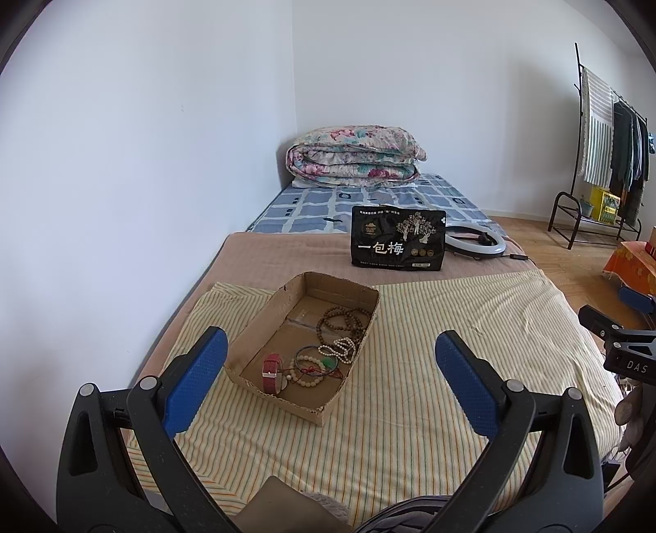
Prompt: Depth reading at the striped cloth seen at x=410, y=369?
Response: approx. 36.8 centimeters

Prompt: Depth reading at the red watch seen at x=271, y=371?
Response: approx. 31.2 centimeters

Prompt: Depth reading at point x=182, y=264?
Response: approx. 54.1 centimeters

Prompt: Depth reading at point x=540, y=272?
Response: approx. 54.6 centimeters

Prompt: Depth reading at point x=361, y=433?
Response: approx. 28.3 centimeters

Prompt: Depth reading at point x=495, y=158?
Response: approx. 153.8 centimeters

